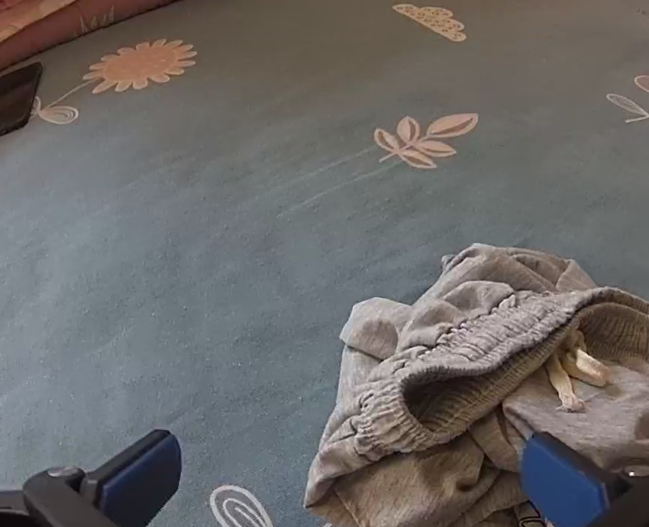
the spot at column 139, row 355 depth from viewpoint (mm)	385
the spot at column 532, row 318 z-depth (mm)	298
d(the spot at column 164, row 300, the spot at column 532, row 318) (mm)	264
